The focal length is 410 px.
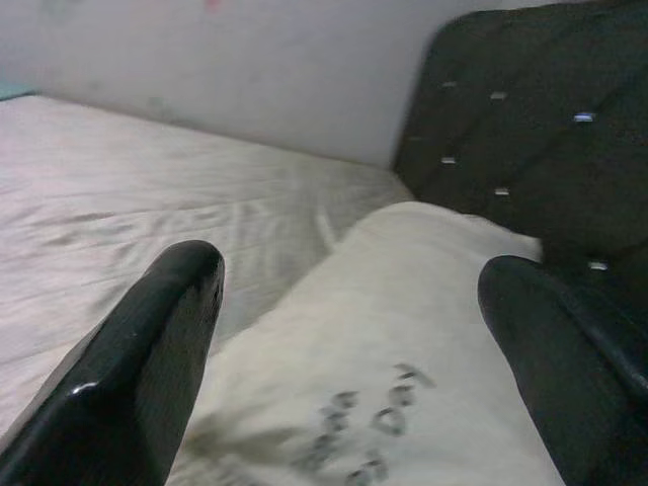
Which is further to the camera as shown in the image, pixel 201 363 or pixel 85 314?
pixel 85 314

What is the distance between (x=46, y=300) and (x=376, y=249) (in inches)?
15.81

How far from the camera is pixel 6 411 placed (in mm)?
357

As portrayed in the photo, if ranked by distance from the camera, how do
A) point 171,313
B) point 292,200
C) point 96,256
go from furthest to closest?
point 292,200, point 96,256, point 171,313

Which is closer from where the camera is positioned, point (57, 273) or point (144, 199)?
point (57, 273)

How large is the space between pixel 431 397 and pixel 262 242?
49.6cm

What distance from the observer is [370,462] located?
30.7cm

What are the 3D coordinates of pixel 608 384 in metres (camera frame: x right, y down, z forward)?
(0.042, 0.022, 0.063)

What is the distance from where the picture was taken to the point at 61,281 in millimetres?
523

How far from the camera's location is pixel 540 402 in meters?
0.081

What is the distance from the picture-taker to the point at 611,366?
0.062m

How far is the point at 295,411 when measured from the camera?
327mm

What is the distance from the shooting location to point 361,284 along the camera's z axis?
0.433 metres

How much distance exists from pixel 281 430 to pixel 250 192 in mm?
701

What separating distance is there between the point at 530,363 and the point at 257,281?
1.884ft

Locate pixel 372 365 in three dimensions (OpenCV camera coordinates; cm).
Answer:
(3.5, 10.3, 34.2)

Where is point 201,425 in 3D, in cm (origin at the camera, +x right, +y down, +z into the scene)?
(-10.6, 15.4, 34.1)

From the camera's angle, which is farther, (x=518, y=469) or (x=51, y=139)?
(x=51, y=139)

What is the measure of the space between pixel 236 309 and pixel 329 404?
10.71 inches

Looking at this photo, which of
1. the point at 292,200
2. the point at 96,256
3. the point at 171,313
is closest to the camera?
the point at 171,313

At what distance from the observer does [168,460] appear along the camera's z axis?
0.242ft

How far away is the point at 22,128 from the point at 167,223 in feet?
1.802

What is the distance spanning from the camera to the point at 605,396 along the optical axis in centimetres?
6.3
